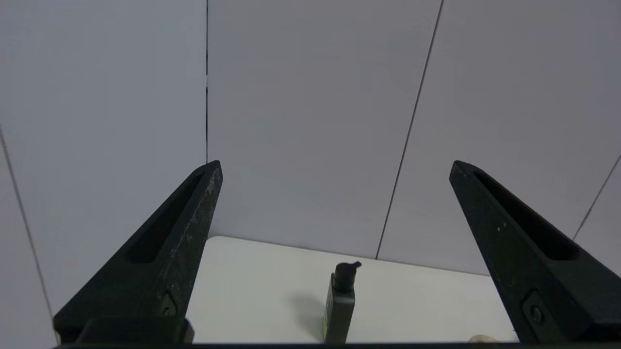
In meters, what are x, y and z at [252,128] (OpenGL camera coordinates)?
(-0.115, 0.097, -0.625)

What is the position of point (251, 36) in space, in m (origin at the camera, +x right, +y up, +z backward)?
(-0.104, 0.249, -0.552)

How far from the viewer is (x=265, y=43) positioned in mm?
555

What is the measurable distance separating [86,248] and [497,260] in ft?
1.372

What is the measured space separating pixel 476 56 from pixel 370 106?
195mm

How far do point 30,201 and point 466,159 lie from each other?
0.653m

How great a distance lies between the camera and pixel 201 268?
0.638 metres

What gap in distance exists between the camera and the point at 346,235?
71.4cm

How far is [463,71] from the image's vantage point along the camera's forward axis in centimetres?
54.2

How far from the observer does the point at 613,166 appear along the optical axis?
1.915 ft

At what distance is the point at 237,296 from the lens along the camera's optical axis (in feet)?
1.906

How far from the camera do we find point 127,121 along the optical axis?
39.9 centimetres

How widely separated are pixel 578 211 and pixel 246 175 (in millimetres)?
688

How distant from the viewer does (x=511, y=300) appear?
3.40 inches

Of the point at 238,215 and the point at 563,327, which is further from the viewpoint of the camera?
the point at 238,215

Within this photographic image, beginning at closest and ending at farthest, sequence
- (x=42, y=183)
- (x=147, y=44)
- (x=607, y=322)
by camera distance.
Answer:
(x=607, y=322)
(x=42, y=183)
(x=147, y=44)

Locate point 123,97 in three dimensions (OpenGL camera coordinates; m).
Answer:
(-0.232, 0.099, -0.386)

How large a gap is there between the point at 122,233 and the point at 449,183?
581 millimetres

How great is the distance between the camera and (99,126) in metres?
0.356

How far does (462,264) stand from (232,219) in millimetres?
541

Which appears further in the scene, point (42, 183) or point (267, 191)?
point (267, 191)

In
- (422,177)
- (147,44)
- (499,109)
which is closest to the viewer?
(147,44)

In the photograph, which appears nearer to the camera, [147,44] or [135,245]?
[135,245]
